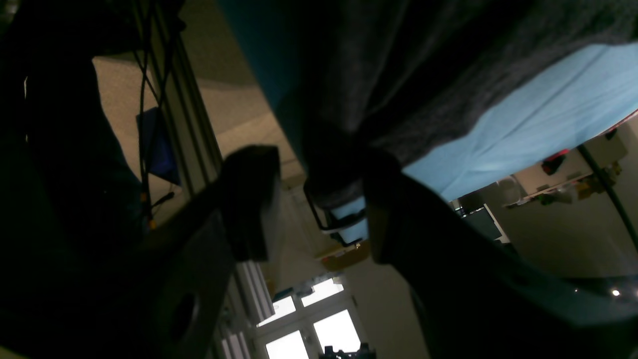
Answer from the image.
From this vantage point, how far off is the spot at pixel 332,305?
2.49 m
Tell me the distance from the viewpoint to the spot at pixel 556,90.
0.18 m
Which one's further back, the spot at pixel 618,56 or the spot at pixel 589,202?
the spot at pixel 589,202
